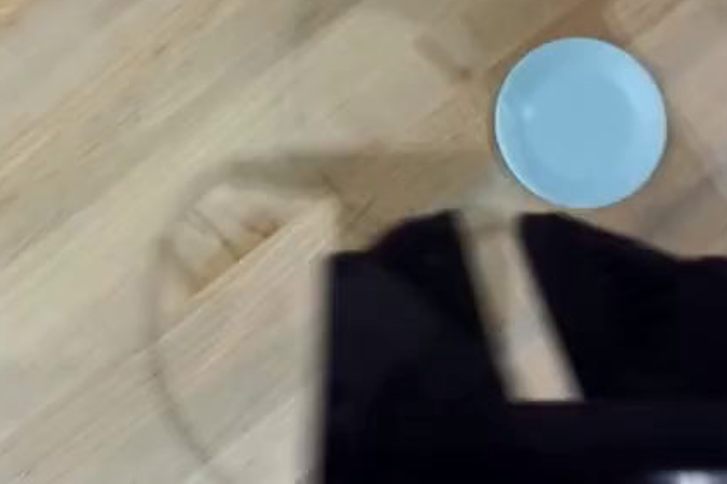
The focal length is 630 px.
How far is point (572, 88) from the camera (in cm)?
42.3
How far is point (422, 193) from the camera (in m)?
0.422
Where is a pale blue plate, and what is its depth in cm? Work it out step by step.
Position in the image: (581, 114)
Opposite edges: (495, 123), (665, 123)
Apparent size = 665 - 495 = 170 px
Physical size ≈ 11.4 cm
Distance from the camera = focal length × physical size / apparent size = 630 × 11.4 / 170 = 42.2 cm
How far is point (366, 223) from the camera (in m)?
0.420
